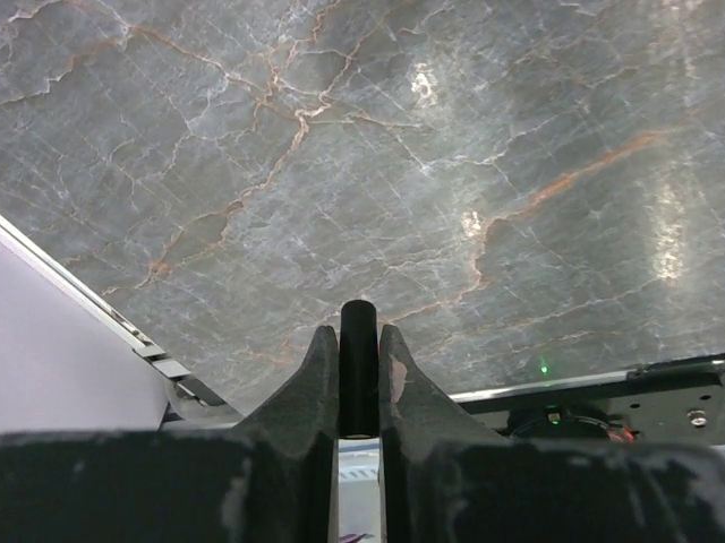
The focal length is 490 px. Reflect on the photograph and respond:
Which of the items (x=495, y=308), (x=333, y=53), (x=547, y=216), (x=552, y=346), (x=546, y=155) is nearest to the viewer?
(x=333, y=53)

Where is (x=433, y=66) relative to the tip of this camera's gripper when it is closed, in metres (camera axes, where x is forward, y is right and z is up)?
(0.020, 0.025, 0.090)

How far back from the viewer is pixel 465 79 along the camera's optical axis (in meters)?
0.172

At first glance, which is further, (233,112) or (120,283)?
(120,283)

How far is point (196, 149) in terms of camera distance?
0.203 metres

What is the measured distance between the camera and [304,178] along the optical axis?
8.22 inches

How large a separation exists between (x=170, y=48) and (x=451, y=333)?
19.9 centimetres

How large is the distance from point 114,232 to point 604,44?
22.5 centimetres

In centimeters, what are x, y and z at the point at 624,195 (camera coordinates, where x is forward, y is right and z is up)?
(20.3, 11.0, 3.2)

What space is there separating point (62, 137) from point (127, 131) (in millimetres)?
30

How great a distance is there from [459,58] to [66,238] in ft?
0.678

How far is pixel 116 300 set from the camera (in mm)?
283

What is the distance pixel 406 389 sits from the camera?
93 millimetres

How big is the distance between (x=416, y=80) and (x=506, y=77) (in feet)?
0.104

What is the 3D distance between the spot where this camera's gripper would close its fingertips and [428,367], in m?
0.172

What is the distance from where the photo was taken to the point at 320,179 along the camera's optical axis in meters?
0.209

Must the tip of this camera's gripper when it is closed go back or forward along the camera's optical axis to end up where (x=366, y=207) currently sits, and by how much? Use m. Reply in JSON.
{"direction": "forward", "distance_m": 0.069}

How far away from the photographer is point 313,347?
4.67 inches

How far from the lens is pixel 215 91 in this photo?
182mm

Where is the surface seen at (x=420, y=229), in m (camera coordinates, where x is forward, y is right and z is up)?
(0.225, 0.027, 0.019)

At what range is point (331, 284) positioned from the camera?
259 mm

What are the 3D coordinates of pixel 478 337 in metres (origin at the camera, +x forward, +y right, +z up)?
(0.284, 0.068, -0.039)

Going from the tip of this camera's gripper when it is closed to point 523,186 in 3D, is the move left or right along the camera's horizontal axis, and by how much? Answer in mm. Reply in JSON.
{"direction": "right", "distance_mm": 67}

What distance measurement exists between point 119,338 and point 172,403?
8.4 cm

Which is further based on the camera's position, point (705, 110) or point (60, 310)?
point (60, 310)

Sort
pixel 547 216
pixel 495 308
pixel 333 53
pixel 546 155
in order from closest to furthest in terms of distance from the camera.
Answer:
1. pixel 333 53
2. pixel 546 155
3. pixel 547 216
4. pixel 495 308
